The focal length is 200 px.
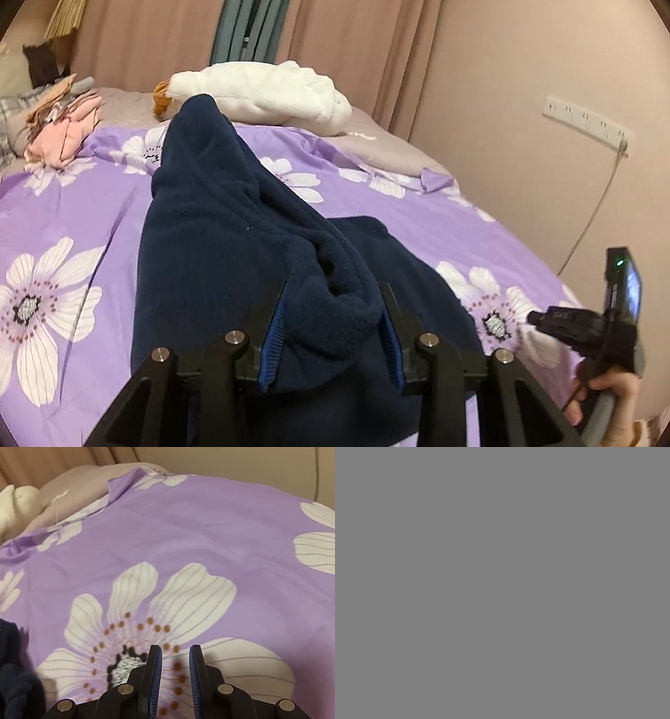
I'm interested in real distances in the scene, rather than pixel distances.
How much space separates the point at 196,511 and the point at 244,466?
0.559 m

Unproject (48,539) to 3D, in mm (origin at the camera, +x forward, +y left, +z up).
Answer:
(441, 300, 116)

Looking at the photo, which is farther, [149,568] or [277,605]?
[149,568]

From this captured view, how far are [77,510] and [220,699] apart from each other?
21.63 inches

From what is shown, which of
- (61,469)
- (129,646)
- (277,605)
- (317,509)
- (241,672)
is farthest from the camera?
(61,469)

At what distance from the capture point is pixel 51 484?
76.2 cm

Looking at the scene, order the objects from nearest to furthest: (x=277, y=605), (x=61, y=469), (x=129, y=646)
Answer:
(x=277, y=605) < (x=129, y=646) < (x=61, y=469)

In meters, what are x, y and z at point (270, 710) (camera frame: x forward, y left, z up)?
(0.062, -0.042, -0.051)

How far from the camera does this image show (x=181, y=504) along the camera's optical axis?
0.306 meters

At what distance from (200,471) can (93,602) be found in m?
0.888

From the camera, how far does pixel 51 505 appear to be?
516mm

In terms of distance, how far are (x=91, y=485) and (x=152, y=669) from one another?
57.3 cm

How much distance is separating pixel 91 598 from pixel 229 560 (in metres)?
0.159

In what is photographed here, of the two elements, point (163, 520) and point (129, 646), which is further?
point (163, 520)

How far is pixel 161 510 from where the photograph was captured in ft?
1.041

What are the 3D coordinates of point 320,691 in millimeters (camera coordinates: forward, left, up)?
(87, -98, -67)

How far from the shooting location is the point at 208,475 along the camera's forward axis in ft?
2.735

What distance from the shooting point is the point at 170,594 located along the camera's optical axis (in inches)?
7.17

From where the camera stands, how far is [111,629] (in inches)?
6.80

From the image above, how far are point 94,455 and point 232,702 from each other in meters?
1.445

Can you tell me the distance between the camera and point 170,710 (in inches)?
4.63

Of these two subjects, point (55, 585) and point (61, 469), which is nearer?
point (55, 585)

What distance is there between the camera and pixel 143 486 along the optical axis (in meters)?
0.436
